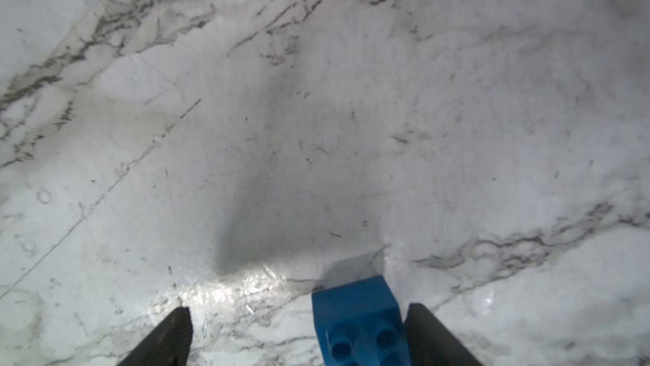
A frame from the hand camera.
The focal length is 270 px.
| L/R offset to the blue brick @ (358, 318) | 2.1 centimeters to the right. |
